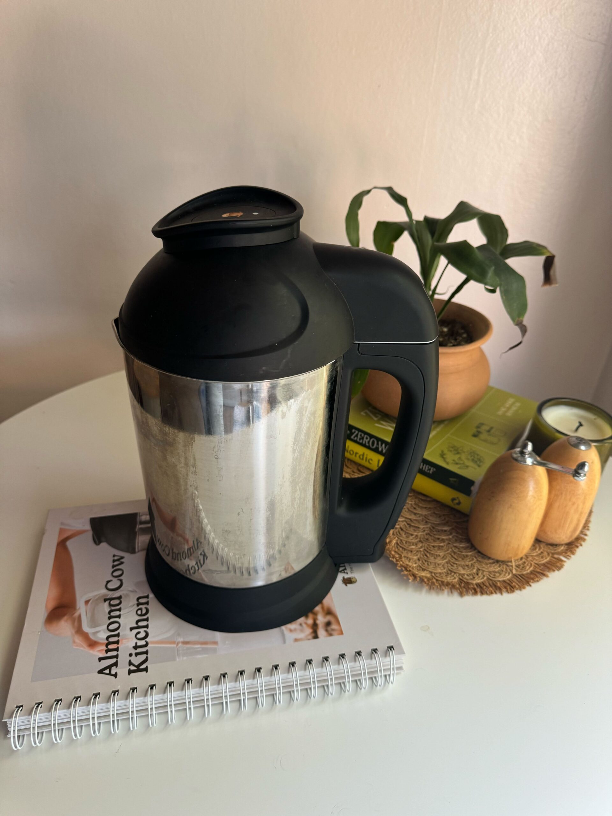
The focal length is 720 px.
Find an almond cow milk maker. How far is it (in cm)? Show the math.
Location: (264, 405)
Edges: (255, 627), (274, 193)
Size in pixels = sqrt((274 - 255)**2 + (627 - 193)**2) = 434 px
Actual size ~ 26.0 cm
Distance = focal length * actual size / size in pixels = 720 * 26.0 / 434 = 43.1 cm
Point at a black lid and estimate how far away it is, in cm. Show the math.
Location: (234, 295)
Edges: (130, 290), (345, 301)
Size in pixels = sqrt((345 - 130)**2 + (301 - 290)**2) = 215 px
Actual size ~ 11.9 cm
Distance = focal length * actual size / size in pixels = 720 * 11.9 / 215 = 39.9 cm
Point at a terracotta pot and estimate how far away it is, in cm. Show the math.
Location: (453, 369)
Edges: (384, 412), (492, 332)
Size in pixels = sqrt((492 - 384)**2 + (412 - 332)**2) = 134 px
Actual size ~ 12.0 cm
Distance = focal length * actual size / size in pixels = 720 * 12.0 / 134 = 64.5 cm
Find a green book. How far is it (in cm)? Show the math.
Location: (446, 442)
Edges: (346, 452), (524, 431)
Size in pixels = sqrt((524 - 346)**2 + (452 - 431)**2) = 179 px
Actual size ~ 15.8 cm
Distance = focal length * actual size / size in pixels = 720 * 15.8 / 179 = 63.6 cm
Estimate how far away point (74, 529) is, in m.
0.549
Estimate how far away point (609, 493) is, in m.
0.639
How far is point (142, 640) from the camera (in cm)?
46.9
